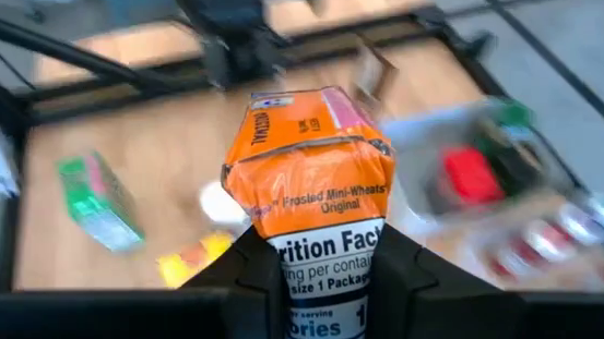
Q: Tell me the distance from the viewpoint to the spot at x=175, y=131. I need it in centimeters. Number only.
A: 53.7
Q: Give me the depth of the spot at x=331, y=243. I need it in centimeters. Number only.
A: 7.8
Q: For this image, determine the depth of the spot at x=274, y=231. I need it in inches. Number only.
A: 3.1
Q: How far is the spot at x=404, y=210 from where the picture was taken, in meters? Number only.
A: 0.404
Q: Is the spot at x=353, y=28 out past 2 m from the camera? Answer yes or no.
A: no
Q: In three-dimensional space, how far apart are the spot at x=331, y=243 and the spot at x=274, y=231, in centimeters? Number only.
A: 1.3
